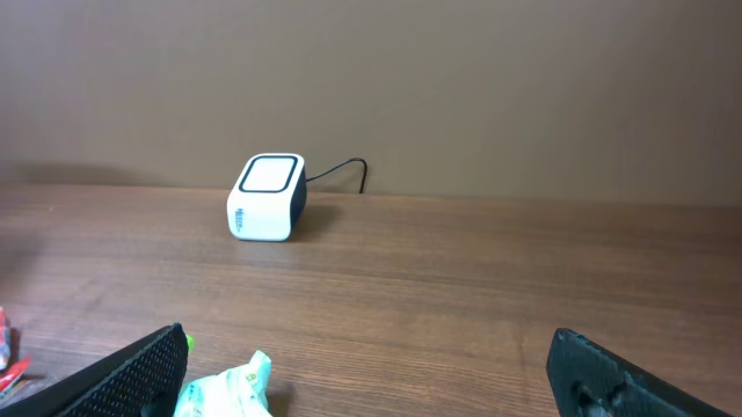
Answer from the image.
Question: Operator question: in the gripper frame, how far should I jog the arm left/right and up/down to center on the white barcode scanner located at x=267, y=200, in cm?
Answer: left 13.4 / down 12.6

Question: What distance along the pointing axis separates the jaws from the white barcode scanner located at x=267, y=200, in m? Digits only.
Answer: 0.379

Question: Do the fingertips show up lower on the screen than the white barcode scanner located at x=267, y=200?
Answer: yes

